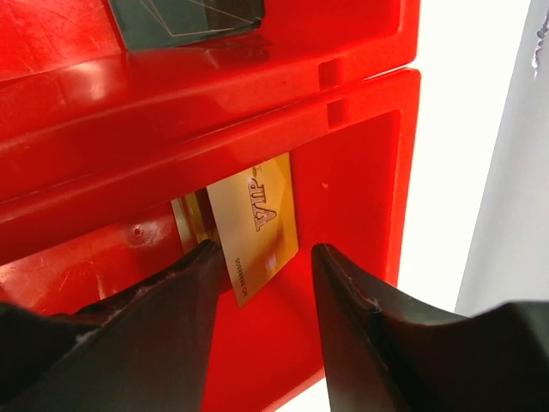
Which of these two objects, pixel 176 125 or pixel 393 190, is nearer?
pixel 176 125

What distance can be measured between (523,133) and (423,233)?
0.458ft

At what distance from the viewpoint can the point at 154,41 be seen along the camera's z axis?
4.88 inches

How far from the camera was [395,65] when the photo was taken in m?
0.098

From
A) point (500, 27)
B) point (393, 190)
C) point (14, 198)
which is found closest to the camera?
point (14, 198)

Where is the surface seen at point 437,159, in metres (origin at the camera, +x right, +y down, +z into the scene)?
(0.136, -0.036, 0.275)

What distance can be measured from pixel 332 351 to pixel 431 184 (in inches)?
8.82

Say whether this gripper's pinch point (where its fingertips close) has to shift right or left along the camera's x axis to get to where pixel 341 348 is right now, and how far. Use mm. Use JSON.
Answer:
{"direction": "right", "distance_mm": 21}

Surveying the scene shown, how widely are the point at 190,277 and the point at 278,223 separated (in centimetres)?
8.7

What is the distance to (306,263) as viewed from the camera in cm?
18.8

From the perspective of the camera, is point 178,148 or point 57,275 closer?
point 178,148

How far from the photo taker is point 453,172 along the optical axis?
298mm

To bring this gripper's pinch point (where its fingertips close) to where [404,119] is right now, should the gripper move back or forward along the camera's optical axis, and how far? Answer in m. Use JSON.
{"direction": "back", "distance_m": 0.043}

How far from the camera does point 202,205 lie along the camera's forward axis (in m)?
0.156

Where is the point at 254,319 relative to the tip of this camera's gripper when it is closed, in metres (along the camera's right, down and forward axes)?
(-0.006, 0.039, 0.016)

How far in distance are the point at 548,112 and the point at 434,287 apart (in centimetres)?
20.1

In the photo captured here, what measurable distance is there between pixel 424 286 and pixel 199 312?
1.050 ft

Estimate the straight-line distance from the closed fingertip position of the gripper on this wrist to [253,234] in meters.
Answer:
0.017

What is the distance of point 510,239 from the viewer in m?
0.364

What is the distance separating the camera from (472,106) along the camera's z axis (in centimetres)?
27.4

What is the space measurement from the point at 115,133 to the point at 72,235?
0.90 inches

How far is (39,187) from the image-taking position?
0.207ft

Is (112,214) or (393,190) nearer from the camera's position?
(112,214)

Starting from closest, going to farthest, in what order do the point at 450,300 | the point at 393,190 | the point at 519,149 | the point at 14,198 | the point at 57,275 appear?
the point at 14,198, the point at 393,190, the point at 57,275, the point at 519,149, the point at 450,300

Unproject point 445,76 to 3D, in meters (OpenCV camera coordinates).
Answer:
(0.125, -0.091, 0.240)

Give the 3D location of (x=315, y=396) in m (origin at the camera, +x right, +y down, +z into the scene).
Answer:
(0.042, 0.191, 0.329)

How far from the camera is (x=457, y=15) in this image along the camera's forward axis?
8.72 inches
